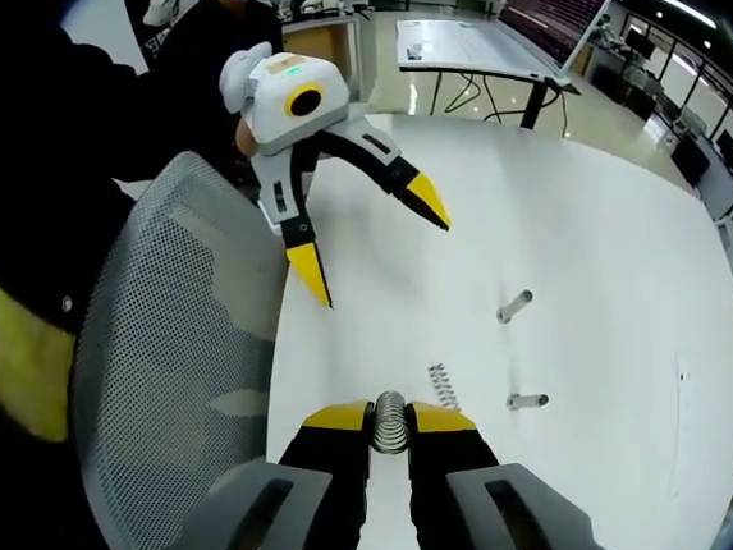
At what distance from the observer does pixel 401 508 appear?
18.0 centimetres

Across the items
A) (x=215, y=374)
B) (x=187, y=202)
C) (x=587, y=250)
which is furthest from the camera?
(x=587, y=250)

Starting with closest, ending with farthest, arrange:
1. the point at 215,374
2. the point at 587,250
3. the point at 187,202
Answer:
the point at 187,202 < the point at 215,374 < the point at 587,250

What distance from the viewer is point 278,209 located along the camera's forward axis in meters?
0.188

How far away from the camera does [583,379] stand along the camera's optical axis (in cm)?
21.1

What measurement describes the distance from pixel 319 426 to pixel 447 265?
23.8 cm

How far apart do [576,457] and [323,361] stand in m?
0.297

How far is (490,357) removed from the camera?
0.783 feet

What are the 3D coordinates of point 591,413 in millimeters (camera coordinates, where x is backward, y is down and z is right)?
(-191, 152, 246)

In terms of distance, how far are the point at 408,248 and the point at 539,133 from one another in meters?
0.393

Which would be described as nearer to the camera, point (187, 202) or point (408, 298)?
point (187, 202)

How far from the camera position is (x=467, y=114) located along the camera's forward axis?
5.376 ft

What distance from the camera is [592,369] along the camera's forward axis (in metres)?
0.213

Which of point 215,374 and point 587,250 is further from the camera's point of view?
point 587,250

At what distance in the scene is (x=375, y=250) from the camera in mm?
304

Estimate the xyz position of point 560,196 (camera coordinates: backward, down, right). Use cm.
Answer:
(-32.4, -12.5, 29.4)

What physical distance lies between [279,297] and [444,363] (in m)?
0.198

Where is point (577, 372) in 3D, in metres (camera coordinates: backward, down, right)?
(-0.216, 0.106, 0.229)

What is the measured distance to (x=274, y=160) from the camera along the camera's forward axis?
7.45 inches

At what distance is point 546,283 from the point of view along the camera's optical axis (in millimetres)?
266

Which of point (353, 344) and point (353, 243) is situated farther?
point (353, 243)

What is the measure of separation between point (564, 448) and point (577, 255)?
9.55 inches

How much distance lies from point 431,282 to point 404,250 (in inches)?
1.90
